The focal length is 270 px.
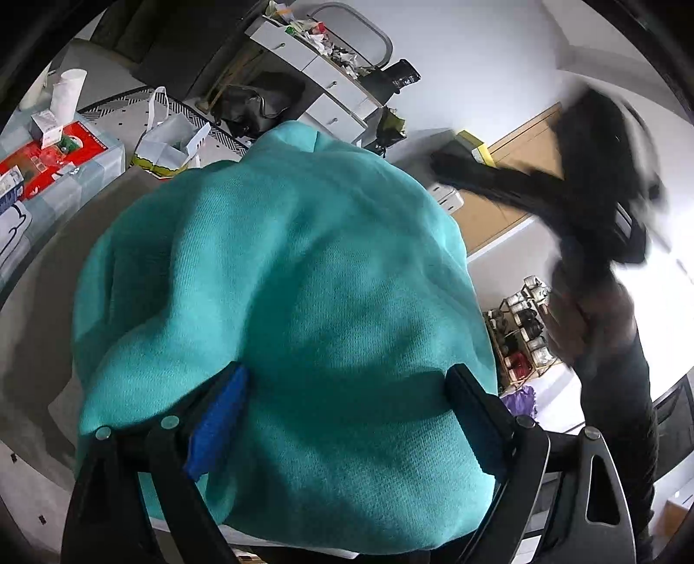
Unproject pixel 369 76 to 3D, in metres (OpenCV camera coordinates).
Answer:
(0.143, -1.229, 1.090)

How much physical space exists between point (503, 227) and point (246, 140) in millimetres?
2403

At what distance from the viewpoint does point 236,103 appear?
1.17 m

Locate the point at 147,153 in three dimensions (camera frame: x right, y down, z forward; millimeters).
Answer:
(-514, -380, 479)

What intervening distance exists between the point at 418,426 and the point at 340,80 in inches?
59.81

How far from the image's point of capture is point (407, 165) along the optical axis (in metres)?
1.86

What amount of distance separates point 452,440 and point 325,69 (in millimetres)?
1528

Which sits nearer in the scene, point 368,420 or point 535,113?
point 368,420

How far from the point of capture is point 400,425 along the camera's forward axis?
3.71 inches

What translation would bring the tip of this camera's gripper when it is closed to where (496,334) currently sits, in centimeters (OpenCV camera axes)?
(110.7, 22.9, 155.5)

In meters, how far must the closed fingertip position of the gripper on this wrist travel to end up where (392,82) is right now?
1.56

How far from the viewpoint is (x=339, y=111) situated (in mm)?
1181

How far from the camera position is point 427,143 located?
1.72 metres

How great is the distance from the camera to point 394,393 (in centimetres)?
10.1

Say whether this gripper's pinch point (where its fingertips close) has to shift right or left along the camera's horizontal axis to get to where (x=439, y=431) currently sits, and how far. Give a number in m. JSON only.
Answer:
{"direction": "right", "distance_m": 0.039}

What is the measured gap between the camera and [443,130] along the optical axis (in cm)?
162.3

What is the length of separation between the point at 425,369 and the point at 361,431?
0.124 feet

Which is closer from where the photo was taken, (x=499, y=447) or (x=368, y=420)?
(x=499, y=447)

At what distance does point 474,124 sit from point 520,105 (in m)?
0.49

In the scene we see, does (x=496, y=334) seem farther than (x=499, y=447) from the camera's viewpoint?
Yes

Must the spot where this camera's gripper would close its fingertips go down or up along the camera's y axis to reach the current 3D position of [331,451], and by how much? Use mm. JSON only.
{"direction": "down", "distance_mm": 23}

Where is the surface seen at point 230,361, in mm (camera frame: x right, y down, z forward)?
(-46, 26, 99)

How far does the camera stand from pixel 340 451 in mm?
89

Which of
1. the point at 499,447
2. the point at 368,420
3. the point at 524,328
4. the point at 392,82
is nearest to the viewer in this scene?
the point at 499,447

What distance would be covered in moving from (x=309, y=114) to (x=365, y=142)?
55.1 cm

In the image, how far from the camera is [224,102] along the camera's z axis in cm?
115.9

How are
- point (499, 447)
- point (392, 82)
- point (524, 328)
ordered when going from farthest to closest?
point (524, 328) → point (392, 82) → point (499, 447)
